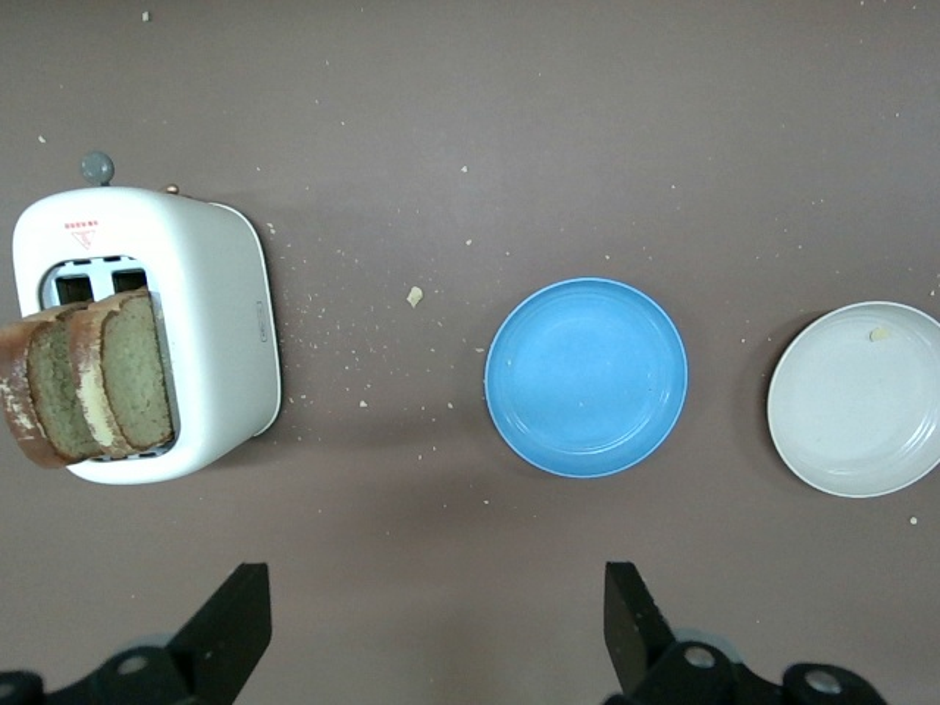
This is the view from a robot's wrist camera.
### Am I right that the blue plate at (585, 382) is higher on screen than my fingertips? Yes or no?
Yes.

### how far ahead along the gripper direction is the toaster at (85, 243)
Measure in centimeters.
25.1 cm.

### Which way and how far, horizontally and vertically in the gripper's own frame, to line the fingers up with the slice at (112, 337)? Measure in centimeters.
22.3 cm left, 5.9 cm up.

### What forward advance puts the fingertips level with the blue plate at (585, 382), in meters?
0.414 m.

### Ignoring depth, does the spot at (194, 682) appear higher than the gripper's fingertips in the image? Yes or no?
No.

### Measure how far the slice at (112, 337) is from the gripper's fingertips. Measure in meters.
0.308 m.

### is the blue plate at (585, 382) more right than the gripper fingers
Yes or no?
Yes.

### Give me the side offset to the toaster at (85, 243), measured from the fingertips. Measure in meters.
0.268 m left.

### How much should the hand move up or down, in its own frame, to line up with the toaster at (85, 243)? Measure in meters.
0.124 m up.

